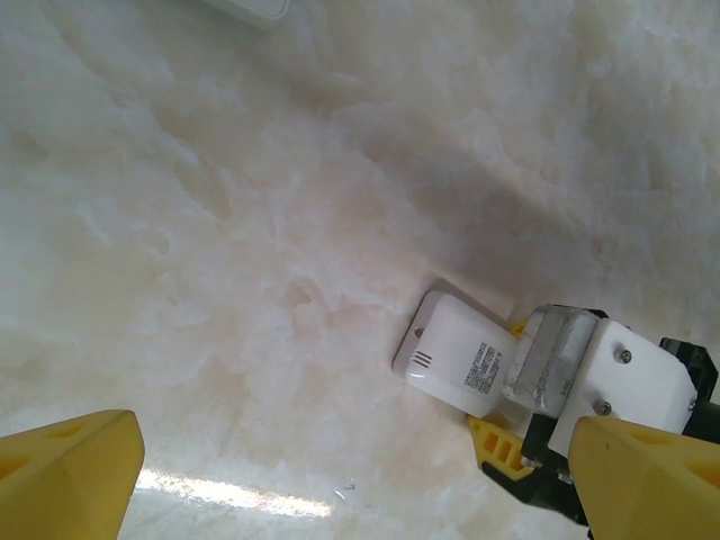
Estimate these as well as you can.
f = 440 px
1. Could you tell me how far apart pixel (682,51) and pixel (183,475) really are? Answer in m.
0.450
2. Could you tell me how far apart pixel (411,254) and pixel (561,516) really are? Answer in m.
0.244
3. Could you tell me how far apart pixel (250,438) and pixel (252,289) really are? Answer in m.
0.071
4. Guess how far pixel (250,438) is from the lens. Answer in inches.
8.2
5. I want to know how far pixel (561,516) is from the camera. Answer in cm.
32.7
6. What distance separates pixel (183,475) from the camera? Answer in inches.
7.7
